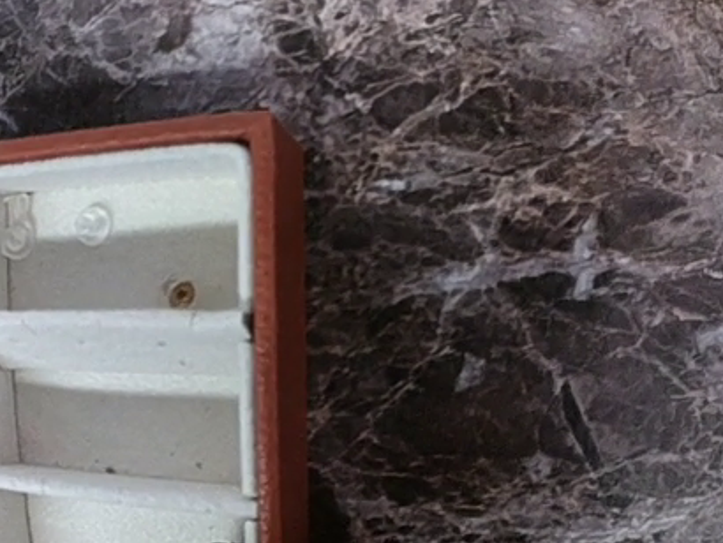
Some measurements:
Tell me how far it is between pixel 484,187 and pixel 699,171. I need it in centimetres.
3.9 centimetres

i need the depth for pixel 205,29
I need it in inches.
3.9 inches

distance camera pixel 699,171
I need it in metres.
0.093 metres

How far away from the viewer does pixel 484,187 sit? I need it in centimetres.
9.6 centimetres

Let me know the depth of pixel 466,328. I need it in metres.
0.096 metres

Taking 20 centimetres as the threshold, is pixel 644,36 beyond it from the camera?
no

